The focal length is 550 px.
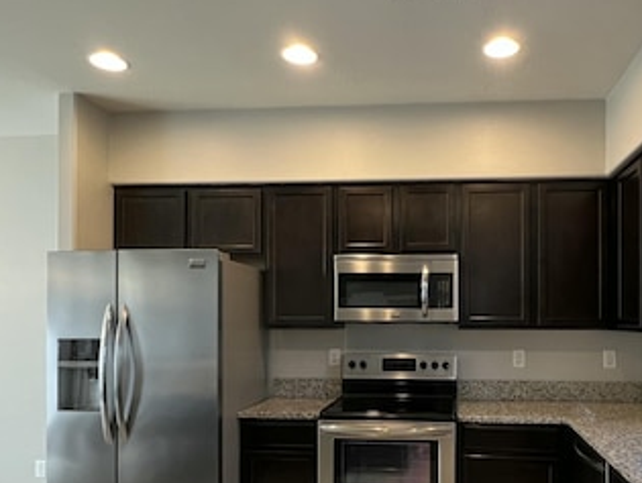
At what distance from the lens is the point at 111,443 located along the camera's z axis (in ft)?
9.75

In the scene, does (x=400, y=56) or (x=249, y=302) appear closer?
(x=400, y=56)

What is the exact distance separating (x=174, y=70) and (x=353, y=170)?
1095 mm

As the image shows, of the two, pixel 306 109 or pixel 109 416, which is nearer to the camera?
pixel 109 416

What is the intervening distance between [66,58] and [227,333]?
5.13 feet

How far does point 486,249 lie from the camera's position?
3.23 metres

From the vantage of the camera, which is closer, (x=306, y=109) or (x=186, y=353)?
(x=186, y=353)

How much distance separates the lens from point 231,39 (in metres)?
2.79

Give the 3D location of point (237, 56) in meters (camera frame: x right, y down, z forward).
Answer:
(-0.37, -0.88, 2.96)

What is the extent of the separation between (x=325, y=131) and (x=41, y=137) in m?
2.08

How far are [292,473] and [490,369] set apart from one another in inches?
54.1

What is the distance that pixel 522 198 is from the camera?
3.23m

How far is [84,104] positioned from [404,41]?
2.02 m

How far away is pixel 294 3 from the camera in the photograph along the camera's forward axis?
243 cm

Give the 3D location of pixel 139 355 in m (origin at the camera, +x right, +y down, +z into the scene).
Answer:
(-0.90, 0.61, 2.99)

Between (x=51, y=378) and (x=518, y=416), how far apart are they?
2.49 metres

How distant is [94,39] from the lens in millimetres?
2909

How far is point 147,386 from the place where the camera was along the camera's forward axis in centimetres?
296

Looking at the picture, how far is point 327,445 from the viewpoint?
290 cm

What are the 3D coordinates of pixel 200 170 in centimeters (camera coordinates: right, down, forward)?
(-70, -41, 373)

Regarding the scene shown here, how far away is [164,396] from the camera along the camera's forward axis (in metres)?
2.94
